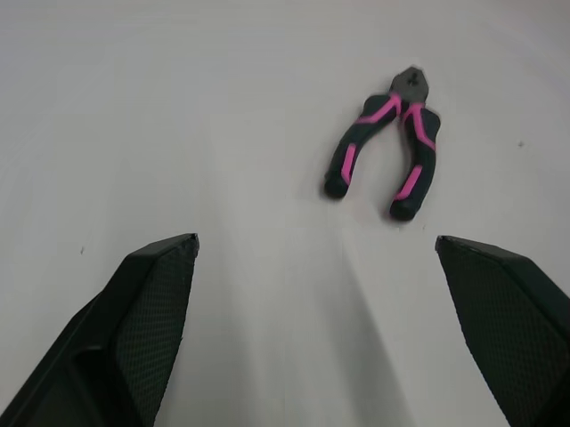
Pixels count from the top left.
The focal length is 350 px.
From where the picture was taken, pixel (240, 275) is about 0.136 m away.
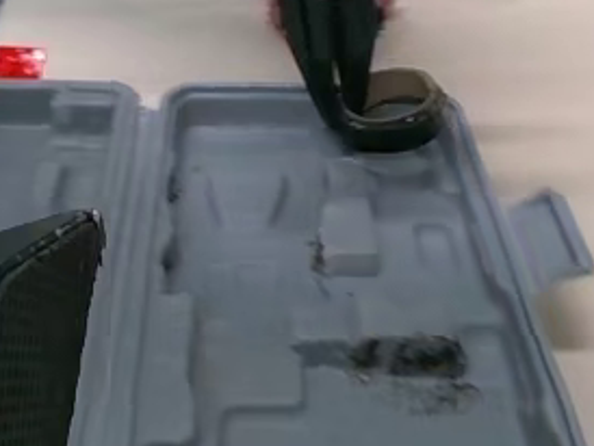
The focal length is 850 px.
From where the picture was taken, pixel (452, 150) is about 0.317 m away.
